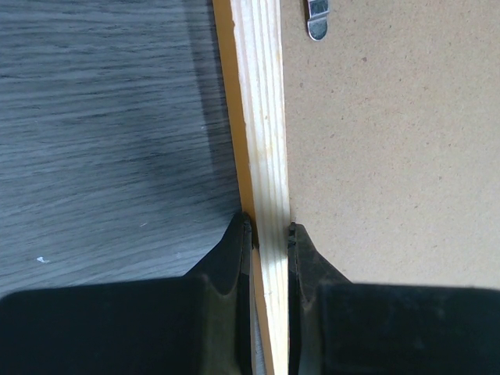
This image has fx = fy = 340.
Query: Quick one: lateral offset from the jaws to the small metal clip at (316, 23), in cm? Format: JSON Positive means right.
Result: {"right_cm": 1.5}
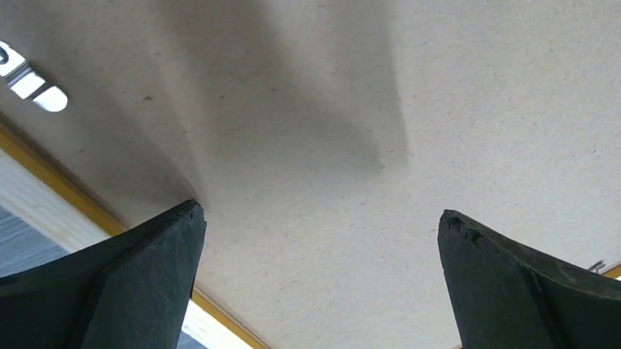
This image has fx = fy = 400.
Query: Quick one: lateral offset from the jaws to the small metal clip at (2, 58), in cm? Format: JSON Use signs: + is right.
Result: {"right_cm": -8.3}
